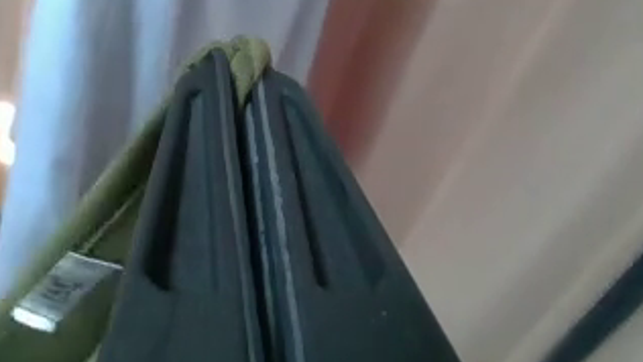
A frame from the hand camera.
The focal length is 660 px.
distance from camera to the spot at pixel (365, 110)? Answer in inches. 34 inches or so.
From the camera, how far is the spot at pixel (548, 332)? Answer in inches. The camera is 38 inches from the spot at pixel (548, 332).
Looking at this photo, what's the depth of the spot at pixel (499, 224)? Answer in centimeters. Its depth is about 90 centimeters.
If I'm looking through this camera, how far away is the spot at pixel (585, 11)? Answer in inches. Estimated at 28 inches.
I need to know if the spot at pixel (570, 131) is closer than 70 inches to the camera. yes
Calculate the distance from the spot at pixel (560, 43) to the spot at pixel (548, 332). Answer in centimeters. Around 42 centimeters, point to point.
